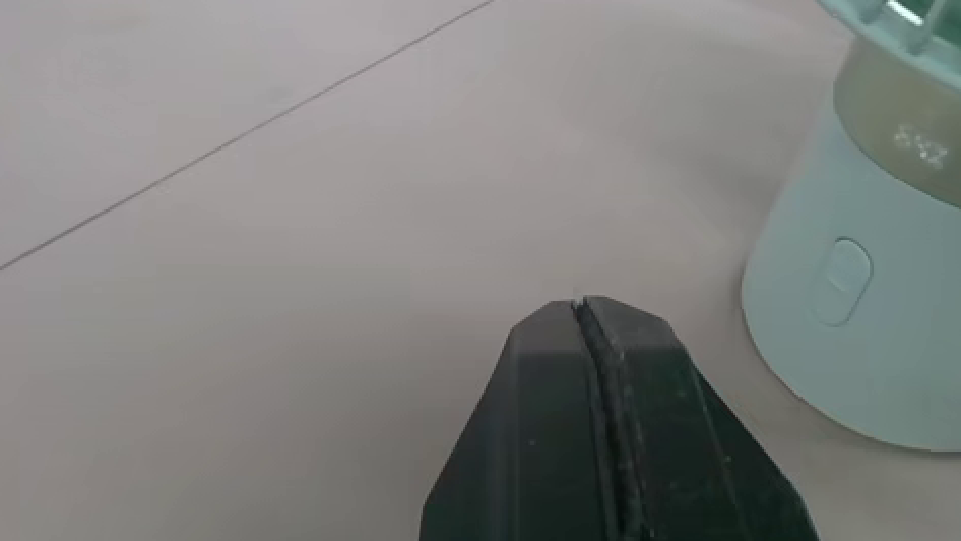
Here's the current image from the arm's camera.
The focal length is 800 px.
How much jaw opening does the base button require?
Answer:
1.0 cm
